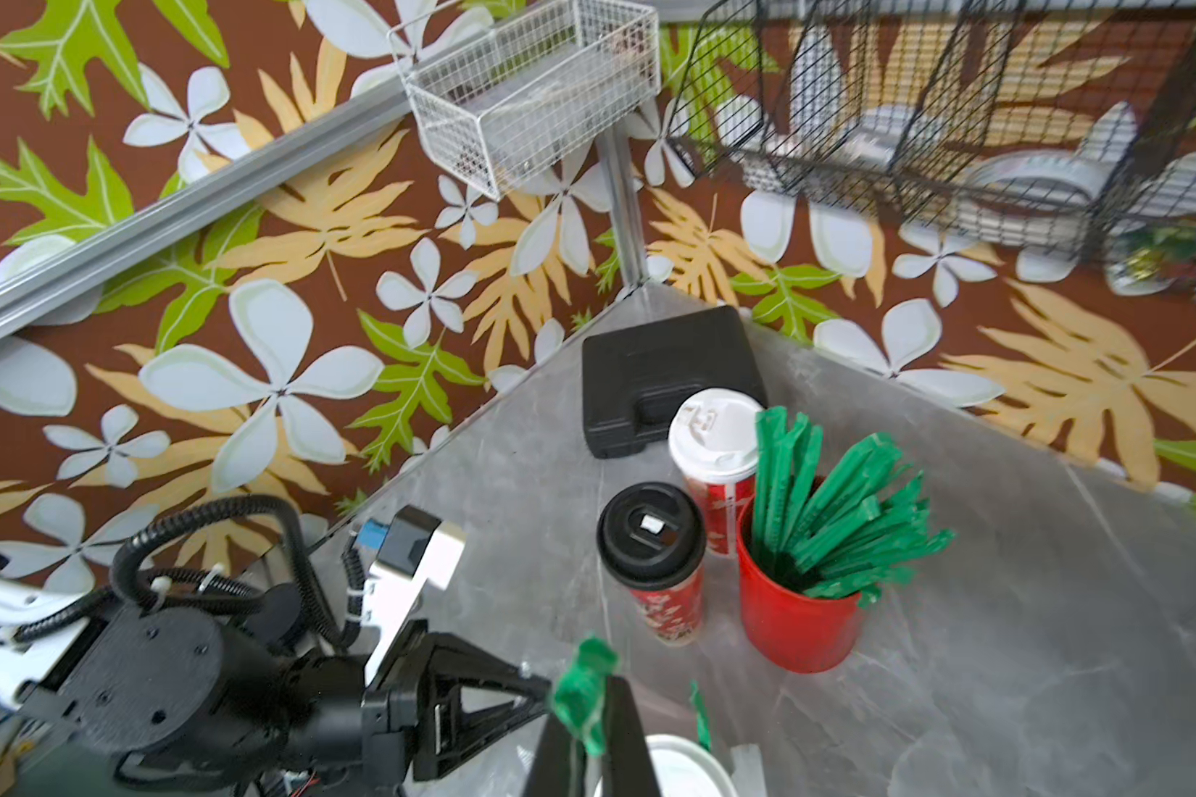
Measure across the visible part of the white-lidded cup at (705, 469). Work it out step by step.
True size ~ 6.3 cm
Opposite edges: (678, 466), (754, 475)
Size in the image = sqrt((754 - 678)**2 + (475 - 466)**2) = 77 px
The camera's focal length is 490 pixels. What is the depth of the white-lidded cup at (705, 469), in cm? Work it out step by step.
Distance = focal length * true size / size in the image = 490 * 6.3 / 77 = 40.1 cm
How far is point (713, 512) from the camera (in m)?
0.472
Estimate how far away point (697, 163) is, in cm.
67.9
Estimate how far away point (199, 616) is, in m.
0.238
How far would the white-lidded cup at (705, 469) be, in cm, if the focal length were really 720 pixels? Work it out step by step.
Distance = focal length * true size / size in the image = 720 * 6.3 / 77 = 58.9 cm
